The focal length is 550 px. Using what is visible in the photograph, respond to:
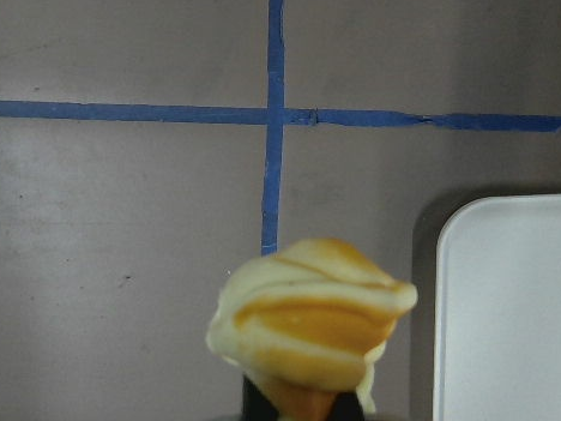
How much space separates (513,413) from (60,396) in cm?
31.8

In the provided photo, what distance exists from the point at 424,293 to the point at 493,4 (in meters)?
0.185

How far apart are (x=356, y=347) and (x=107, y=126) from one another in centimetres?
25.4

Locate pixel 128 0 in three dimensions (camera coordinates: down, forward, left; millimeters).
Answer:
(-123, 318, 89)

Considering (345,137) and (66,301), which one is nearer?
(345,137)

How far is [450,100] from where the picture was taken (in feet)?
1.114

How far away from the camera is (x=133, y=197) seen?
35.1 cm

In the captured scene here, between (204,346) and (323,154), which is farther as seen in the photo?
(204,346)

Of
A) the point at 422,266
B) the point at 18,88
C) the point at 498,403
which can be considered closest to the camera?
the point at 18,88

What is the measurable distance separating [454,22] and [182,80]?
16.6 cm

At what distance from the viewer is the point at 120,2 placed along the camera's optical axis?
318 mm

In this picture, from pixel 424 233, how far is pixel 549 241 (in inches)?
3.15

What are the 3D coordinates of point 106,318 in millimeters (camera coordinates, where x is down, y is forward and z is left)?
(73, 374, 118)

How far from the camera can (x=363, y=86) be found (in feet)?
1.102

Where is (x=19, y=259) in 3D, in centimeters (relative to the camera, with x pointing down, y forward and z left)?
(3.3, 36.1, 17.2)

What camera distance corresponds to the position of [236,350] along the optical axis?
13.6cm

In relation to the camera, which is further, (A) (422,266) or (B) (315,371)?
(A) (422,266)

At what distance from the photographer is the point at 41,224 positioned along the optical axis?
1.163ft

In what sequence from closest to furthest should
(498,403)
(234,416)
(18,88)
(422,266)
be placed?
(234,416) → (18,88) → (422,266) → (498,403)

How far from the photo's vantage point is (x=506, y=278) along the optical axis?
0.371 metres

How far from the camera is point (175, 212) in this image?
0.355m

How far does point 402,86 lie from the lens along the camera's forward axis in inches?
13.25

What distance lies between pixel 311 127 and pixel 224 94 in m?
0.057
